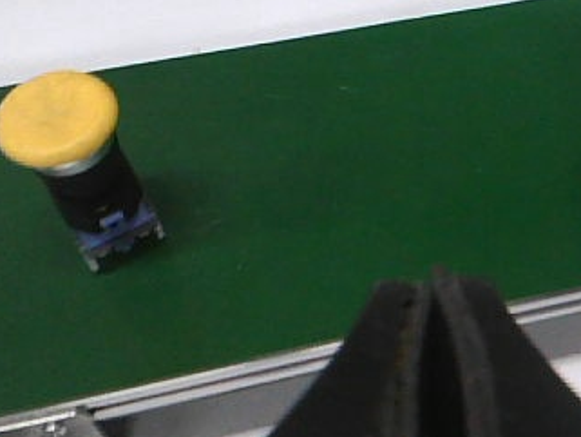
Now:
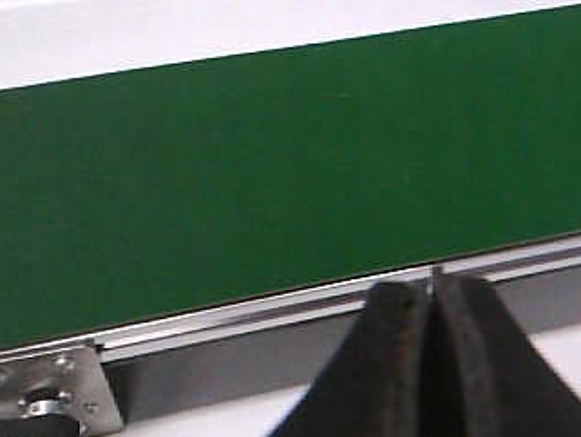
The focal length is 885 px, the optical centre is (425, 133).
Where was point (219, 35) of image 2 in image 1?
out of view
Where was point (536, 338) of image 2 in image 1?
[560, 363]
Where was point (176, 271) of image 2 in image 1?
[172, 323]
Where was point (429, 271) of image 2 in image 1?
hidden
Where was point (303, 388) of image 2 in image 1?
hidden
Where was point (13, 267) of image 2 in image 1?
out of view
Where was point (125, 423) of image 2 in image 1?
out of view
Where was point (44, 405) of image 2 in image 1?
out of view
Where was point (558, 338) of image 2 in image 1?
out of view
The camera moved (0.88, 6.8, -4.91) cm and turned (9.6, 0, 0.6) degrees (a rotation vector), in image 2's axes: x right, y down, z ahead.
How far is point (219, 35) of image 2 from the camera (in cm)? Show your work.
In image 1: out of view, so can't triangulate
Estimated depth ≈ 57.2 cm
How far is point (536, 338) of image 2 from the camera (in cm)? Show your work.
In image 1: (560, 363)
Lens distortion: small
With the camera's turn undone = (560, 363) rotated by (-9.6, 0, -0.6) degrees = (572, 529)
Shift in y = 529 - 338 = 191 px
Pixels from centre = 529 - 133 = 396 px
Depth = (focal length * move down - pixels from centre * move ahead) / shift = (885 * 6.8 - 396 * (-4.91)) / 191 = (6018 - (-1944.36)) / 191 = 7962.36 / 191 = 41.7 cm
